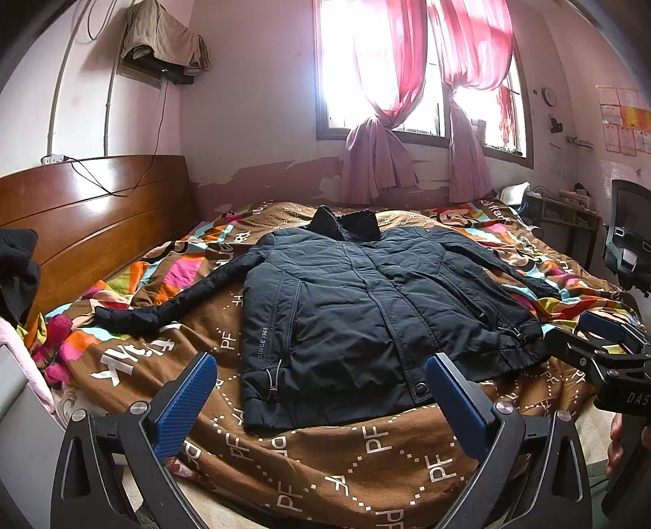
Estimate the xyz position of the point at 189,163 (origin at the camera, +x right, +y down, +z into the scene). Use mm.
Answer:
(-952, -874, 1491)

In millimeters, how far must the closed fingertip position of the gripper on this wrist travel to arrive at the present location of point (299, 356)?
203

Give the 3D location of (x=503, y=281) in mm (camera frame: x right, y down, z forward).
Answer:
(455, -6, 508)

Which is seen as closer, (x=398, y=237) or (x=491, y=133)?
(x=398, y=237)

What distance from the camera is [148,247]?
1.02 m

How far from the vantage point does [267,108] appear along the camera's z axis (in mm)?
1361

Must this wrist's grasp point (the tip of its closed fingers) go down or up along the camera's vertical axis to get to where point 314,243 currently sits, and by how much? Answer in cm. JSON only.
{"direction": "up", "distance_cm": 14.5}

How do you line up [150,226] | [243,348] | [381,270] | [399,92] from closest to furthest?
[243,348] < [381,270] < [150,226] < [399,92]

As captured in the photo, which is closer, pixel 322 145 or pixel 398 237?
pixel 398 237

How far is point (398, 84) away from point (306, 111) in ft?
2.13

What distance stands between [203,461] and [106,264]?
925 mm

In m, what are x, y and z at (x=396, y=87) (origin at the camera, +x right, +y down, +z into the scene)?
(0.501, -1.302, 1.232)

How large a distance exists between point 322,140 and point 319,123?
0.13m

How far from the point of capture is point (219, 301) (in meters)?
0.48

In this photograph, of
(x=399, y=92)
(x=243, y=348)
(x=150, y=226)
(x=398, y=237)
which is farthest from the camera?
(x=399, y=92)

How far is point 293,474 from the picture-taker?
192 millimetres

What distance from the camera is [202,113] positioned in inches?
52.58

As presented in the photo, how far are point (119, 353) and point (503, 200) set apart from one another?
2094 millimetres

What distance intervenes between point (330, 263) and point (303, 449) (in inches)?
16.94

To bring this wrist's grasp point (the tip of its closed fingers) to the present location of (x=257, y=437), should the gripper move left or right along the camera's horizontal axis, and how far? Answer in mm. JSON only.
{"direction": "left", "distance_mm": 72}

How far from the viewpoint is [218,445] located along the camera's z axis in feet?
0.68

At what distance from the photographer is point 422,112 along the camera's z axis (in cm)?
138.6

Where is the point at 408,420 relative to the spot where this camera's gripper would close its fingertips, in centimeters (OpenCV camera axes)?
(9.4, 11.0, 9.9)

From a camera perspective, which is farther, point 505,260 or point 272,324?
point 505,260

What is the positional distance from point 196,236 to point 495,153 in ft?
6.92

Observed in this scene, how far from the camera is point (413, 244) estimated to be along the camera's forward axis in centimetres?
67.9

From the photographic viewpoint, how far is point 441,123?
1.39 meters
